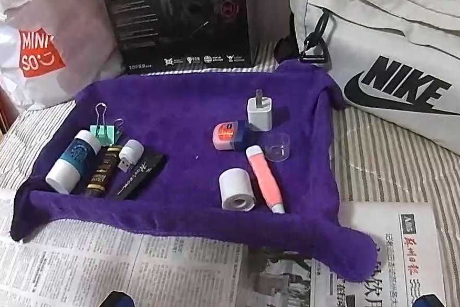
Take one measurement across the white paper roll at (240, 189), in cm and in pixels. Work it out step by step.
Actual span ≈ 2.8 cm
Endpoints: (220, 192), (252, 188)
Apparent span = √((252 - 220)² + (192 - 188)²) = 32 px
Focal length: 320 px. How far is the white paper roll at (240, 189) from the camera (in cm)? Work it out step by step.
Depth = focal length · actual span / apparent span = 320 · 2.8 / 32 = 28.0 cm
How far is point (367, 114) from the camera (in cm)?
38.0
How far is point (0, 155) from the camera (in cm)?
38.4
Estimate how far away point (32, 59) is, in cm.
33.9
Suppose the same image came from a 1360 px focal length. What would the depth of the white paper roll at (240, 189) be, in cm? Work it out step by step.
Depth = focal length · actual span / apparent span = 1360 · 2.8 / 32 = 119.0 cm
